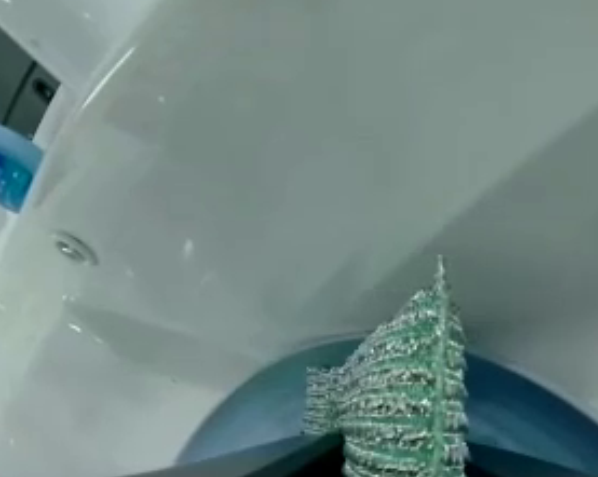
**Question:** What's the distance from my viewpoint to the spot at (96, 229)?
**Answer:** 134 mm.

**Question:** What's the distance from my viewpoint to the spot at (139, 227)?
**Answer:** 122 mm.

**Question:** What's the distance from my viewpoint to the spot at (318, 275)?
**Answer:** 105 mm.

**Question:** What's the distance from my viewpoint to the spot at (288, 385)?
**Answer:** 150 mm.

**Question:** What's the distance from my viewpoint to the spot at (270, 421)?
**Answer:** 155 mm.

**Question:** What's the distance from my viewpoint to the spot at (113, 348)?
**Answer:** 231 mm.

